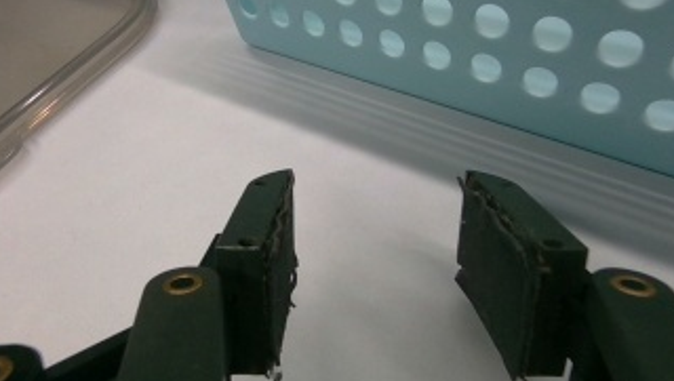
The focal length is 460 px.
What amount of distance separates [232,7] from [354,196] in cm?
9.1

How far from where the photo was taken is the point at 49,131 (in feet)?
0.571

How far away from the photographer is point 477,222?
0.293 ft

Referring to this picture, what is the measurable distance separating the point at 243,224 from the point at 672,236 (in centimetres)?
10.5

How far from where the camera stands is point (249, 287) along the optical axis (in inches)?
2.84

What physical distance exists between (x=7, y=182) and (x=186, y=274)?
0.431 ft

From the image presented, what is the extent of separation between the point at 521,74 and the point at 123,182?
0.421 feet

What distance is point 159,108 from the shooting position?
173 millimetres

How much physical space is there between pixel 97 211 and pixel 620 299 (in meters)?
0.144

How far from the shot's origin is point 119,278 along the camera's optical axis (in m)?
0.131

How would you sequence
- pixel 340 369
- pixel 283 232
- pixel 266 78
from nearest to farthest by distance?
pixel 283 232
pixel 340 369
pixel 266 78

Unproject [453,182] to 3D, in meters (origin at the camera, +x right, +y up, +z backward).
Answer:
(0.034, 0.003, -0.133)

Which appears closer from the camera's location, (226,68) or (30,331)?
(30,331)

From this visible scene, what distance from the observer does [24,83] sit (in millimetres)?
194

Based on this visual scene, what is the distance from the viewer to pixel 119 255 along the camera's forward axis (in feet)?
0.445

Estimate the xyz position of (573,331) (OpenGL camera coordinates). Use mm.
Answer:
(36, -21, -70)

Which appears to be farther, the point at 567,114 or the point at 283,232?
the point at 567,114

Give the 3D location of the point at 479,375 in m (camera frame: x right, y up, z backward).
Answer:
(0.031, -0.041, -0.102)

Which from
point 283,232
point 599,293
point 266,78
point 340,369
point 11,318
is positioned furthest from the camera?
point 266,78

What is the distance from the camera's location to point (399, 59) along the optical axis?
0.143 meters

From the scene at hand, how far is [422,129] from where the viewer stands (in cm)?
14.6

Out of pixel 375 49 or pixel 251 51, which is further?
pixel 251 51

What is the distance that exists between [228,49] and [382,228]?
0.357 ft
